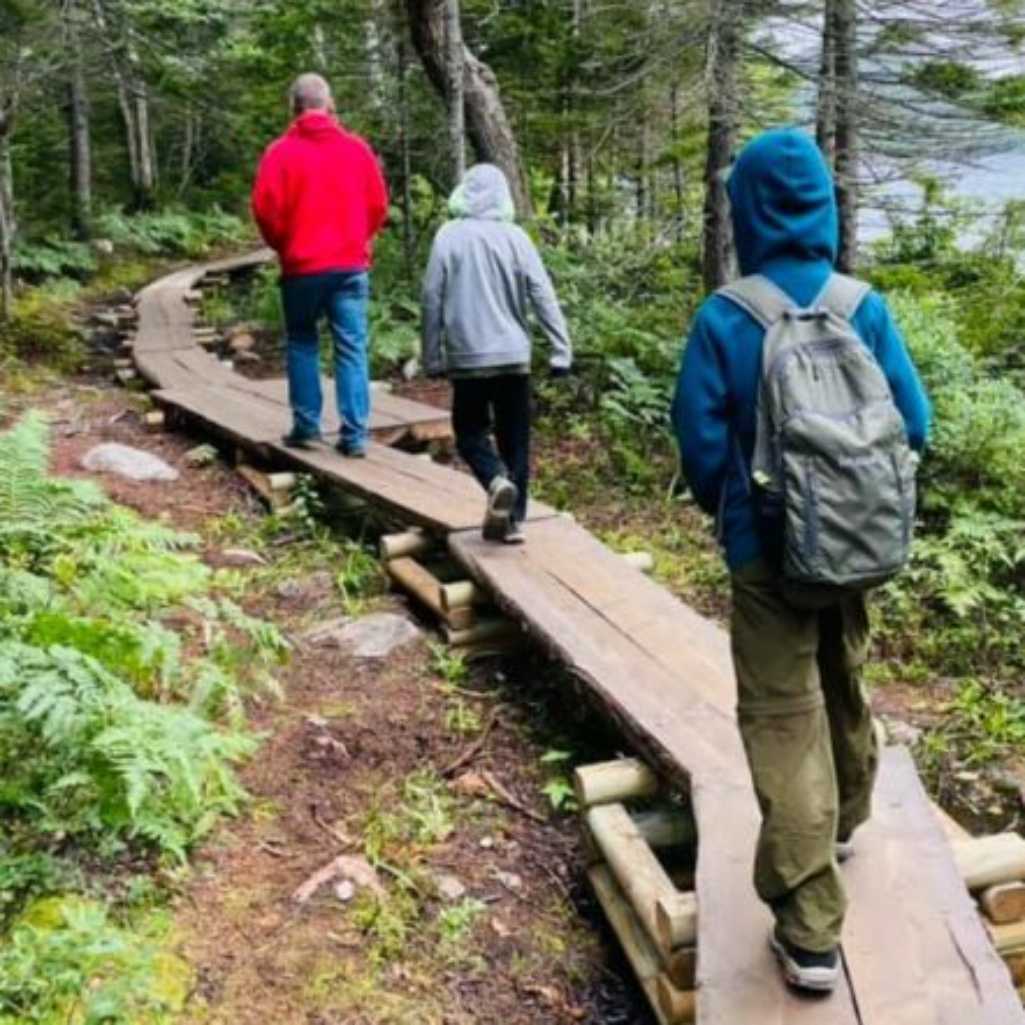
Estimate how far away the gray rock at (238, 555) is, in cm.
637.5
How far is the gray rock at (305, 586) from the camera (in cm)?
614.5
